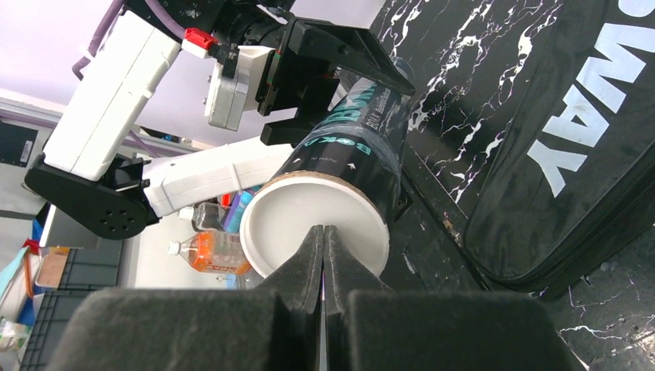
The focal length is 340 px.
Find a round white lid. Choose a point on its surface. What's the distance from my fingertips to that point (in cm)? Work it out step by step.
Where the fingertips would meet: pixel (324, 233), depth ≈ 14.9 cm
Round white lid: pixel (303, 201), depth ≈ 13.8 cm
Forward = object depth − fingertip depth = 13.8 − 14.9 = -1.1 cm
Right of the fingertips ≈ -0.8 cm
Down from the fingertips ≈ -1.5 cm
Total distance = √(forward² + right² + down²) = √((-1.1)² + (-0.8)² + (-1.5)²) = 2.0 cm
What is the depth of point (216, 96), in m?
0.245
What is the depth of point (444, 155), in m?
0.427
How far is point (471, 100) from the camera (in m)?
0.410
